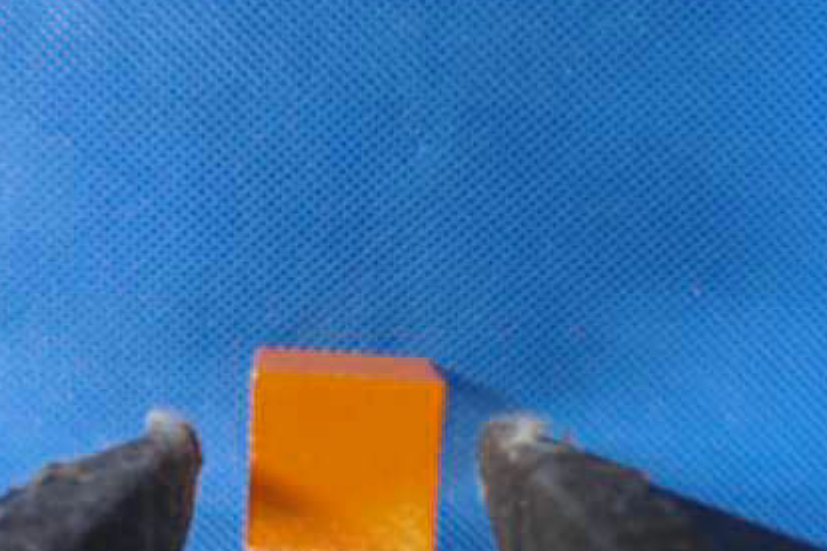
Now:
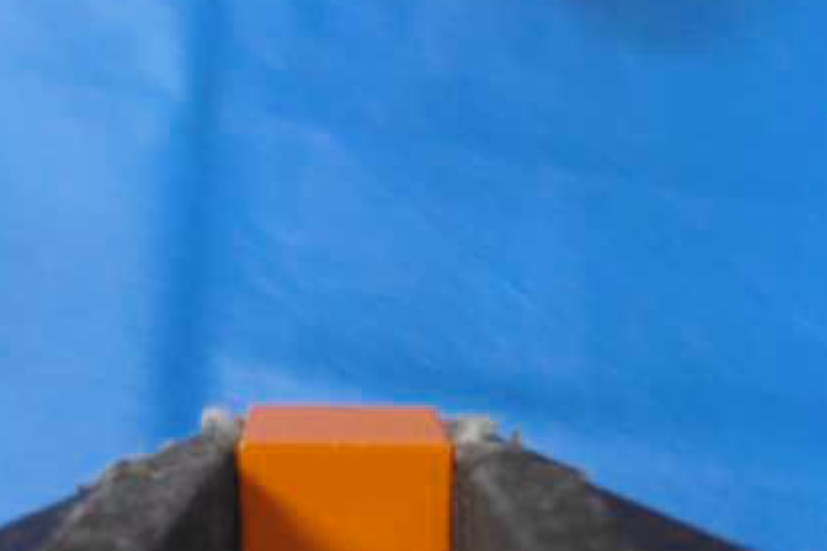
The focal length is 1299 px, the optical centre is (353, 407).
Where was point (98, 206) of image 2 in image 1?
out of view
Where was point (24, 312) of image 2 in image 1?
out of view
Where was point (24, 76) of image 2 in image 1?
out of view
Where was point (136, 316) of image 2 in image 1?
out of view
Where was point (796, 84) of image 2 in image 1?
out of view
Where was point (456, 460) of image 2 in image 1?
moved
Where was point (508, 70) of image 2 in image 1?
out of view
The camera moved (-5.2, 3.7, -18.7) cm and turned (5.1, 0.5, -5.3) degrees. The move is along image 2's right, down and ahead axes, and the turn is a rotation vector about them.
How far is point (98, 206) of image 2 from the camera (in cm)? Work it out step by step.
In image 1: out of view, so can't triangulate
Depth by eye ≈ 37.8 cm
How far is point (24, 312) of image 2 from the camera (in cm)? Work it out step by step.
In image 1: out of view, so can't triangulate
Depth by eye ≈ 37.8 cm
